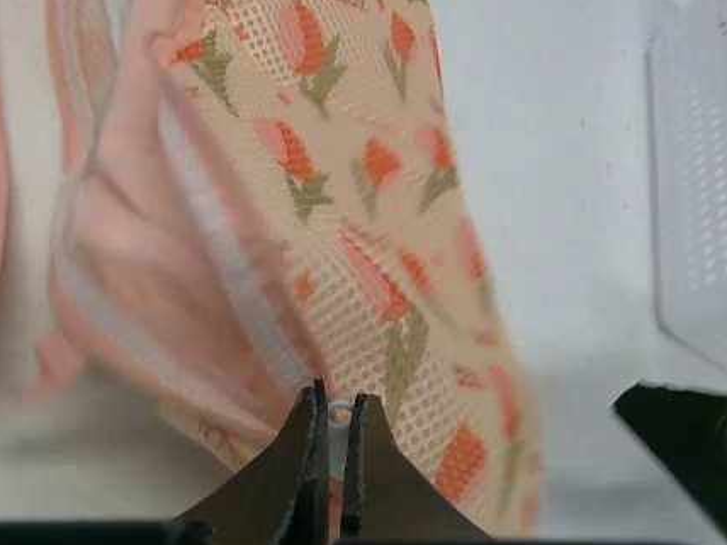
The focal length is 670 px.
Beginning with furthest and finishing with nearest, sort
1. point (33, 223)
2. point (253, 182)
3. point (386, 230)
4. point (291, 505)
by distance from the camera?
point (33, 223) > point (386, 230) > point (253, 182) > point (291, 505)

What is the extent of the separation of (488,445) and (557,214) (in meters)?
0.270

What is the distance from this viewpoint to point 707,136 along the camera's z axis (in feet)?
1.480

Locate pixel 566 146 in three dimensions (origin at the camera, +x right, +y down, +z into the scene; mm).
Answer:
(134, -82, 444)

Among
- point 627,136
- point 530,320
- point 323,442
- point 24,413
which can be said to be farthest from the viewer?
point 627,136

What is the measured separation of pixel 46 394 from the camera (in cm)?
20.9

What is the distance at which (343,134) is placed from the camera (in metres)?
0.179

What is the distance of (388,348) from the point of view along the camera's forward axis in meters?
0.154

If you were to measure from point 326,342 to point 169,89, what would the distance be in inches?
2.67

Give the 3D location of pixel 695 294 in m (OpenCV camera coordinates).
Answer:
(0.209, 0.014, 0.413)

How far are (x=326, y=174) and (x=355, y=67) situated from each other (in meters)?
0.043

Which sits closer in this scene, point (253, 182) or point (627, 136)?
point (253, 182)

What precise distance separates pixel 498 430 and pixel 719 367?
36.4 cm

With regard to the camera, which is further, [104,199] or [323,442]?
[104,199]

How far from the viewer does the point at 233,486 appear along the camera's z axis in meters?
0.089

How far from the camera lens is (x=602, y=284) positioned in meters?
0.418

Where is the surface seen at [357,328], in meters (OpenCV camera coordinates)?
(-0.001, 0.013, 0.150)

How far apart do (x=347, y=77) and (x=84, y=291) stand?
0.298ft

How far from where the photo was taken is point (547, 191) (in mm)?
414

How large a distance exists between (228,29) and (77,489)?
0.145 meters

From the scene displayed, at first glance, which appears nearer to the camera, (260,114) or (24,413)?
(260,114)

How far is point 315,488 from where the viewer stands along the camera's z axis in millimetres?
89

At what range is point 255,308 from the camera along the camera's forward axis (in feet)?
0.471
